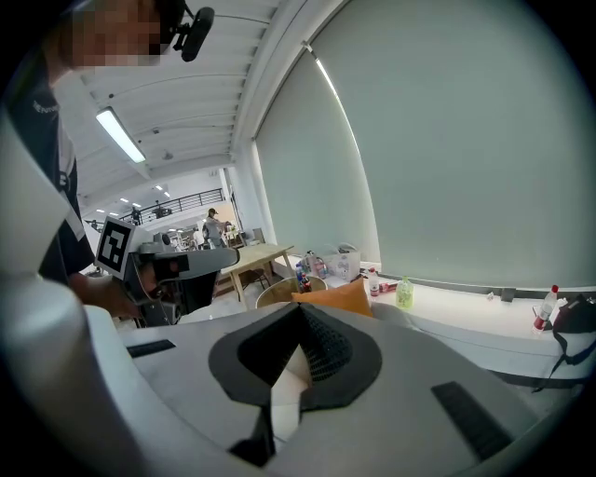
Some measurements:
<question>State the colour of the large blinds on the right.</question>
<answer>Pale grey-green</answer>
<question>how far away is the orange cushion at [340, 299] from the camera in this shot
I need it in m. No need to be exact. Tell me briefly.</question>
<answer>Maybe 0.6 m.</answer>
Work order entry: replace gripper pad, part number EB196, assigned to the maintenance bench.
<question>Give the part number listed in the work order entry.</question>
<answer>EB196</answer>
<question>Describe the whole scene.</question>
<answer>A wide fisheye view shows a bright indoor workspace with a white ceiling, strip lighting and large pale blinds along one side. A person stands close by on the left holding a device, and another person is further back near some tables. Bottles, bags and other items sit along a white ledge under the blinds, with grey and black gripper parts in the foreground.</answer>
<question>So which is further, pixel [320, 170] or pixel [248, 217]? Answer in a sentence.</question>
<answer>It would be pixel [248, 217].</answer>
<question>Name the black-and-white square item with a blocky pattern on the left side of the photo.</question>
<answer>A fiducial marker tag</answer>
